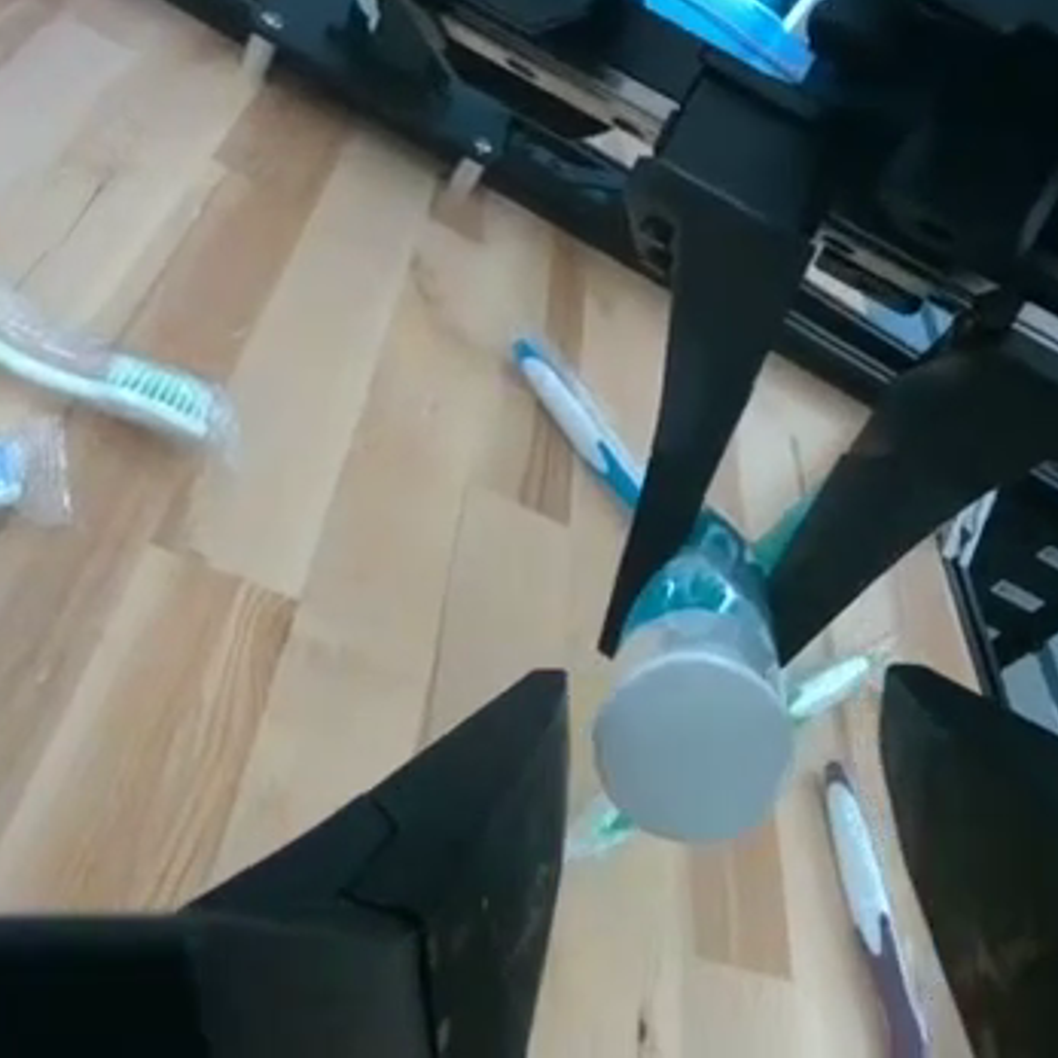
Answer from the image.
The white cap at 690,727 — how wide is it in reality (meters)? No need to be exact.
0.02 m
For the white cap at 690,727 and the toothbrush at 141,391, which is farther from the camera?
the toothbrush
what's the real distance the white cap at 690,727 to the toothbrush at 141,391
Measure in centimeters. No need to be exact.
24 cm
